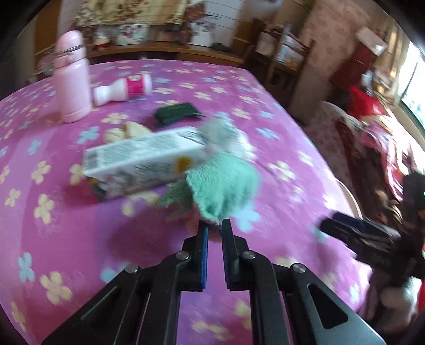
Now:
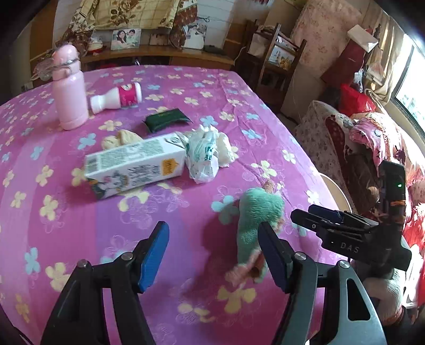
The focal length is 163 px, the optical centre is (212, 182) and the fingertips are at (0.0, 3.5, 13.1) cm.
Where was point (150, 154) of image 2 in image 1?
[162, 149]
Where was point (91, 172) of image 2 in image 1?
[91, 170]
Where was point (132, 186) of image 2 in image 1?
[139, 186]
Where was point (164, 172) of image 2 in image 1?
[176, 170]
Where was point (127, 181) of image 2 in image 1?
[134, 181]
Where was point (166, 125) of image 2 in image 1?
[177, 119]
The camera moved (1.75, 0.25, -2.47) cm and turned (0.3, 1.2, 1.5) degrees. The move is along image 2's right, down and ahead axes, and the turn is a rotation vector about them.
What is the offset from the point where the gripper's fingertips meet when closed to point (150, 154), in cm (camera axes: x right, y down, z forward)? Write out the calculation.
Match in image 1: (162, 149)
Lens distortion: small
Without the rotation = (162, 149) rotated by (-0.3, -1.2, -1.5) degrees = (157, 151)
Disparity in x = 157 − 150 = 7 px, too small to triangulate
Depth by eye ≈ 16.7 cm
Right of the camera ≈ -6.7 cm
Down from the camera ≈ -3.0 cm
From the fingertips = (right, down, depth) − fingertips = (-6.7, -3.0, 16.7) − (0.0, 3.5, 13.1) = (-6.7, -6.5, 3.6) cm
If I closed now, would that point be between the fingertips? no
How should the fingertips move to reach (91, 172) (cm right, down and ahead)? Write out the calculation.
Match in image 1: (91, 170)
Lens distortion: too large to triangulate
Depth by eye ≈ 13.4 cm
Right of the camera ≈ -12.4 cm
Down from the camera ≈ -1.0 cm
From the fingertips = (right, down, depth) − fingertips = (-12.4, -1.0, 13.4) − (0.0, 3.5, 13.1) = (-12.4, -4.5, 0.3) cm
If I closed now, would that point be between the fingertips? no
